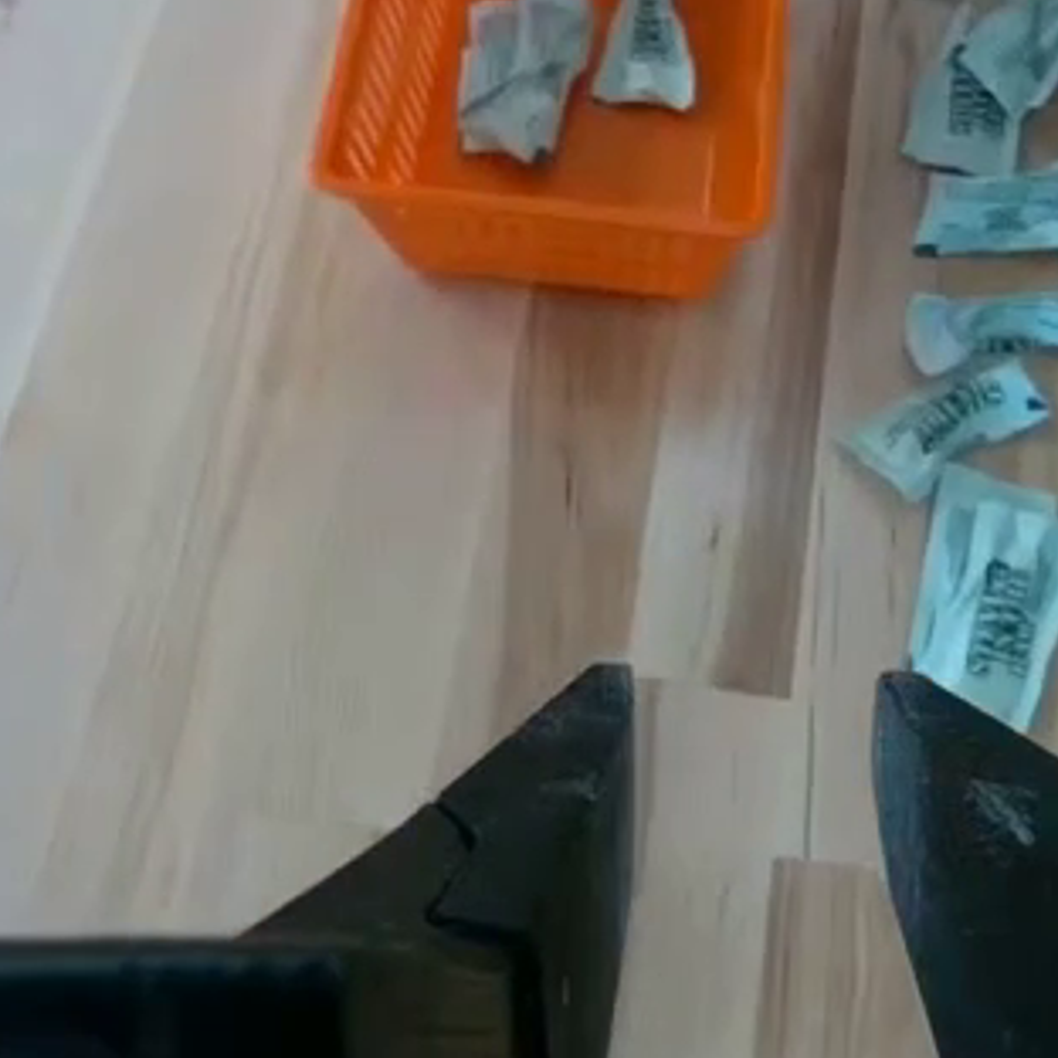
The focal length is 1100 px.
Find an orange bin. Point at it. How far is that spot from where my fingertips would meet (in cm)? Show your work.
Where the fingertips would meet: pixel (771, 733), depth ≈ 11.0 cm
Orange bin: pixel (635, 218), depth ≈ 26.3 cm
Forward = object depth − fingertip depth = 26.3 − 11.0 = 15.3 cm
Right of the fingertips ≈ -1.8 cm
Down from the fingertips ≈ -9.6 cm
Straight-line distance = √(forward² + right² + down²) = √(15.3² + (-1.8)² + (-9.6)²) = 18.2 cm
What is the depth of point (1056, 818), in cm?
7.5
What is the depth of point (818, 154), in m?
0.337
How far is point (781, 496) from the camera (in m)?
0.302
